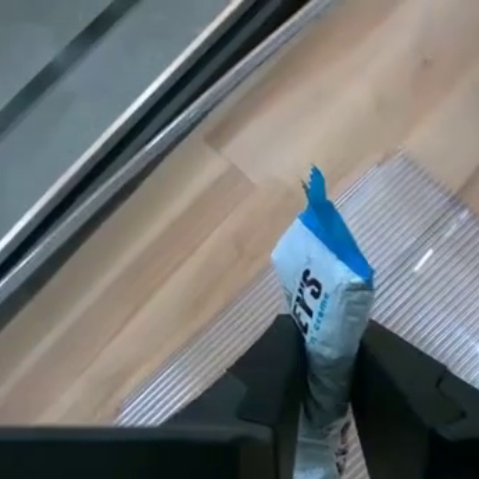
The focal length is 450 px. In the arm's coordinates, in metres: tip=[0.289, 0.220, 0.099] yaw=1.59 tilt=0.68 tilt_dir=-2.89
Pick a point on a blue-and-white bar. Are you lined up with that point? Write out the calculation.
Blue-and-white bar: at (320, 290)
Where the gripper would land if it went straight down: (324, 332)
Offset right in the image ≈ 0.001 m
Offset up in the image ≈ 0.005 m
Image right, in the arm's axes = (cos(yaw), sin(yaw)) = (cos(1.59), sin(1.59)) = (-0.019, 1.000)
Image up, in the arm's axes = (-sin(yaw), cos(yaw)) = (-1.000, -0.019)
Move = offset right × image right + offset up × image up = 0.001 × (-0.019, 1.000) + 0.005 × (-1.000, -0.019) = (-0.005, 0.001) m
Goal = tip + move = (0.289, 0.220) + (-0.005, 0.001) = (0.284, 0.221) m
Distance to move = √((-0.005)² + 0.001²) = 0.005 m
Lined up (within 0.02 m)? 0.005 < 0.02, so yes
